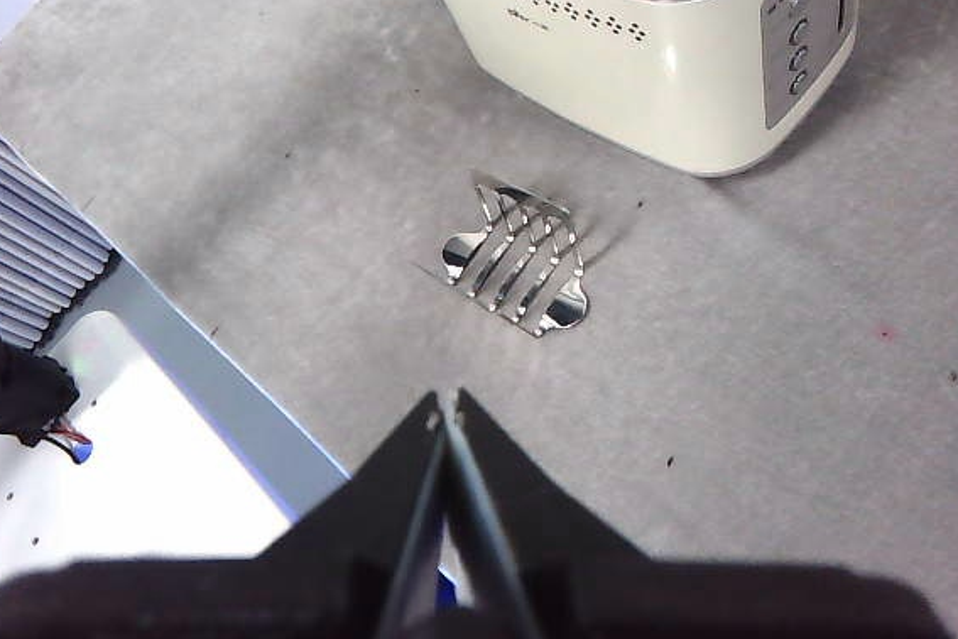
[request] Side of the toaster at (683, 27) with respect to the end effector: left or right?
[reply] right
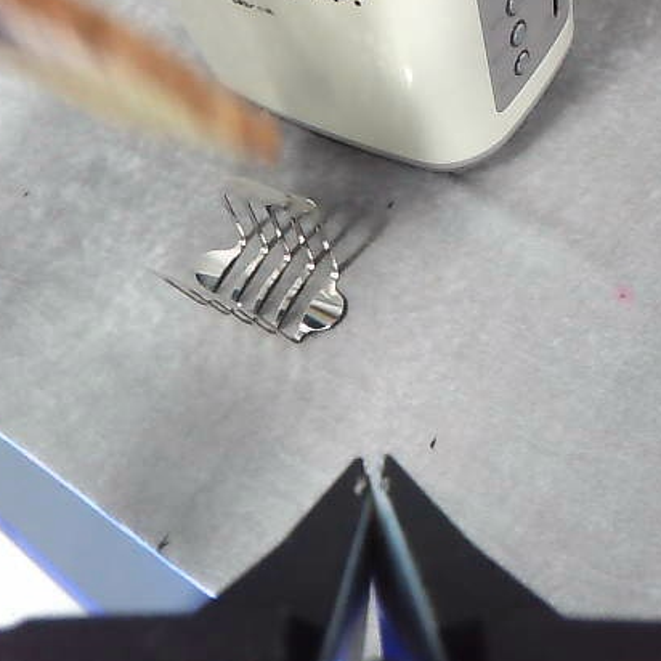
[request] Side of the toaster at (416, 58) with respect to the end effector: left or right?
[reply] right
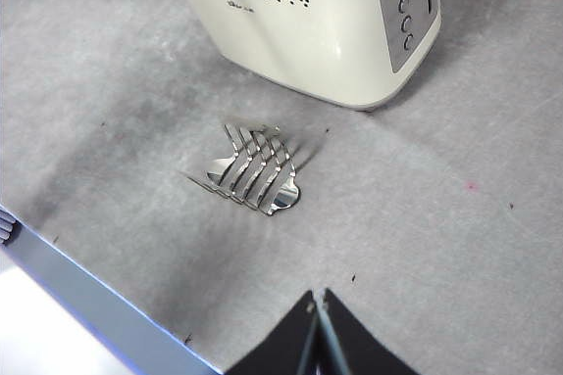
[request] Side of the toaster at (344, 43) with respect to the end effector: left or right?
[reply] right
